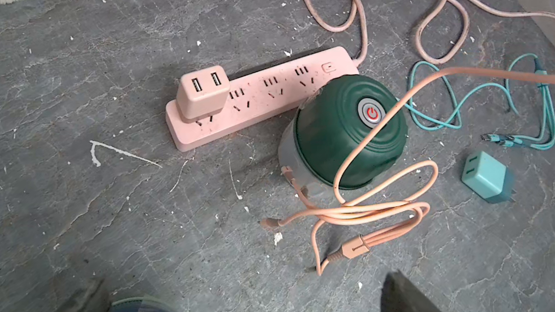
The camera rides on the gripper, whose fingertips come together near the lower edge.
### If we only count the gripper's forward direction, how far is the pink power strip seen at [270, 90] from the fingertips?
26.4 centimetres

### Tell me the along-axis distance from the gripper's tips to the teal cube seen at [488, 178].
24.9 centimetres

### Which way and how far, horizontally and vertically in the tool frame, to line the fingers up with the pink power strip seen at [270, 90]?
2.8 centimetres to the right and 5.8 centimetres down

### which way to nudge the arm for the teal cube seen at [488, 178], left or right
Right

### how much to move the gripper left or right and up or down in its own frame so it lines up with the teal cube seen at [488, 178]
28.2 centimetres to the right and 15.6 centimetres down

